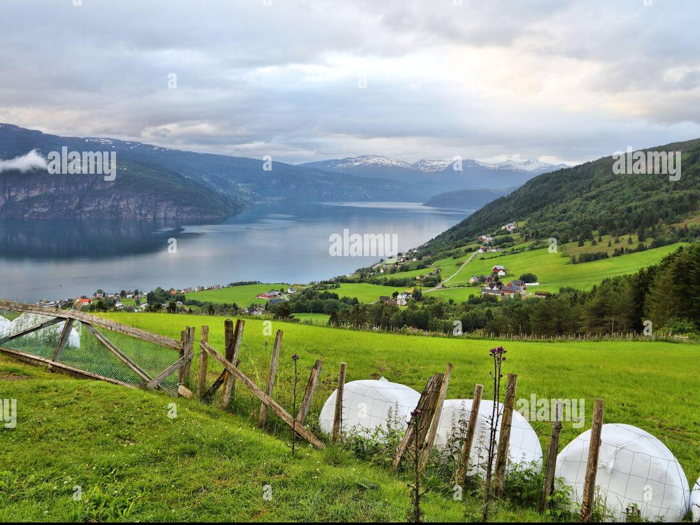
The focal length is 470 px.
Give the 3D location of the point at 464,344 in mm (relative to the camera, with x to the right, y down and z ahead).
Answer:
(5942, 4277, 23924)

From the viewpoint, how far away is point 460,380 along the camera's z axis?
14.4m

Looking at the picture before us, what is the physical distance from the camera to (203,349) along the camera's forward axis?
33.1 ft

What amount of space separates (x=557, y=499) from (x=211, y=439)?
17.4 feet

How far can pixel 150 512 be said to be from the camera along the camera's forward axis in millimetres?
5388

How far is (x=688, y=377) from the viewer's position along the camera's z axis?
16.3 m

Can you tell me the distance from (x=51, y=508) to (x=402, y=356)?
13.9 metres

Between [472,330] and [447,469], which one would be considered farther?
[472,330]

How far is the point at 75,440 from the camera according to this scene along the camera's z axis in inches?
284

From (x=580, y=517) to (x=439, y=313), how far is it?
68.4 meters

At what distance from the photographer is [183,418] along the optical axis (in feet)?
27.7

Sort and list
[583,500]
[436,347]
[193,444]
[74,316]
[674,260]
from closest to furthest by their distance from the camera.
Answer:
[583,500] → [193,444] → [74,316] → [436,347] → [674,260]

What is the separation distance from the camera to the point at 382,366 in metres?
16.2

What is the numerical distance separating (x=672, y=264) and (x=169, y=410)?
1957 inches

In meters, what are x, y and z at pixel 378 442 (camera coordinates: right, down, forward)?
(0.52, 3.28, 8.36)

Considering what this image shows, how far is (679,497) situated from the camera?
21.3 feet

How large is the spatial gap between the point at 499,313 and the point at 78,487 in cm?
6908

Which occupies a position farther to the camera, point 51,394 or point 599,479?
point 51,394

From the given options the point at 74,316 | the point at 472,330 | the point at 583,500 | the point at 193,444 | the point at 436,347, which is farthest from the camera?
the point at 472,330

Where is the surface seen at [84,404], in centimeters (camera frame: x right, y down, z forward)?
(-487, 262, 867)

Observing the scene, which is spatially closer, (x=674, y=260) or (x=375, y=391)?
(x=375, y=391)

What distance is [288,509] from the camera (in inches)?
221

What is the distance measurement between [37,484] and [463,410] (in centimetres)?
630
